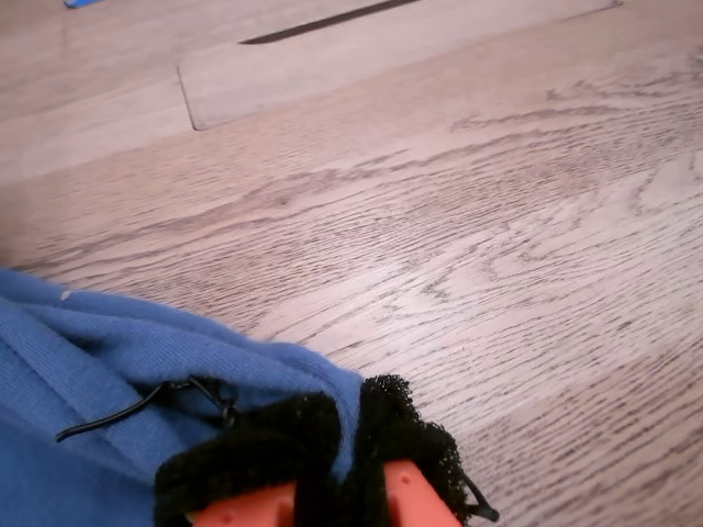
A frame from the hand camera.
Who is nearer to the camera, the spot at (492, 457) or the spot at (243, 488)?
The spot at (243, 488)
How much farther off is the spot at (89, 343) than the spot at (419, 449) (millimetres)? No need to be exact. Don't use digits.
Thirty-four millimetres
Who's farther from the camera here, the spot at (176, 479) or the spot at (502, 417)?
The spot at (502, 417)
How far does the camera sit from the spot at (97, 455) (millimetres)? No need to be exact. Don't use digits.
One hundred eleven millimetres
